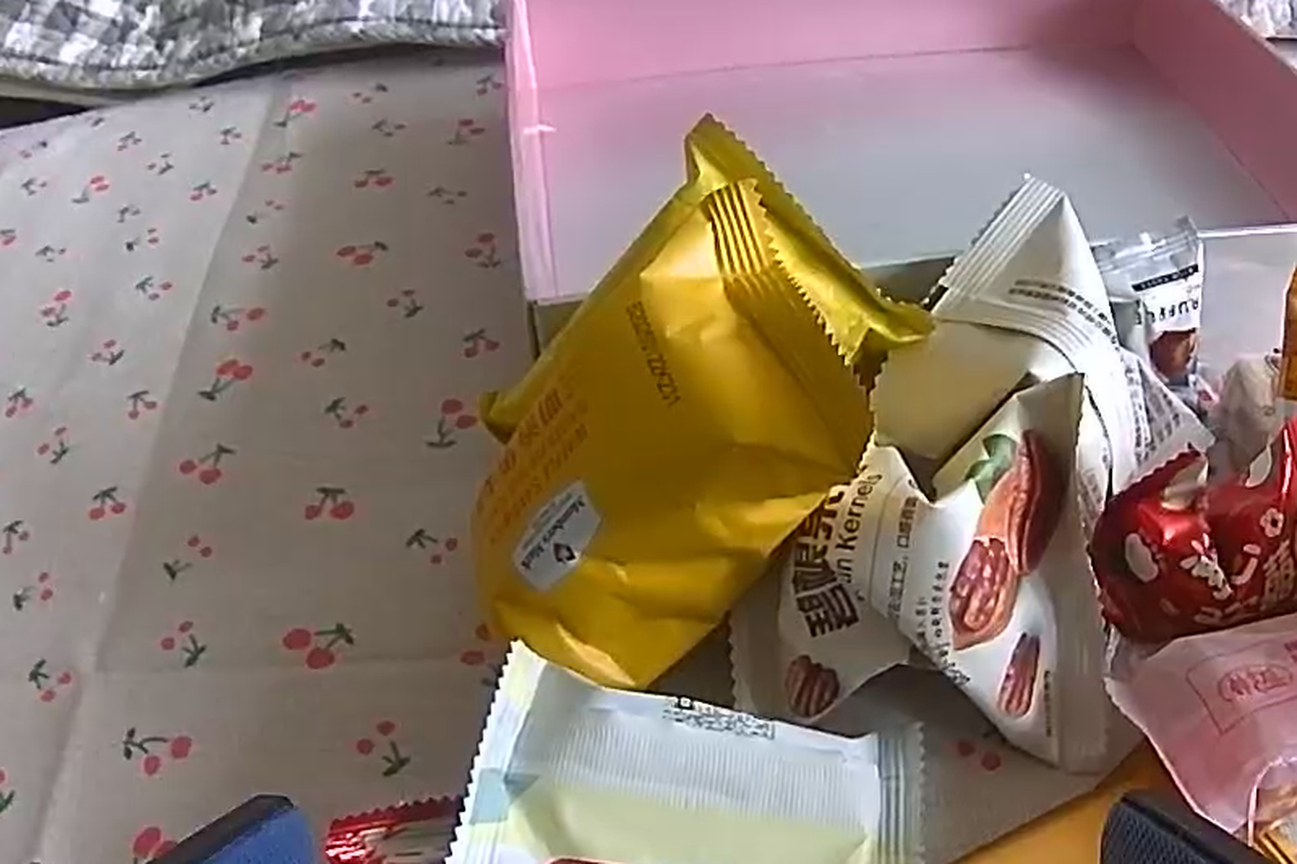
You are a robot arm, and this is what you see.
Input: With pixel columns counted from the left edge, is the pink box at column 902, row 83's column minus the centre column negative or positive? Answer in JSON.
Output: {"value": "positive"}
Input: To protect a centred gripper from the pink box at column 902, row 83, on which side should a bumper pad go, left or right? Answer in JSON.
Output: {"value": "right"}
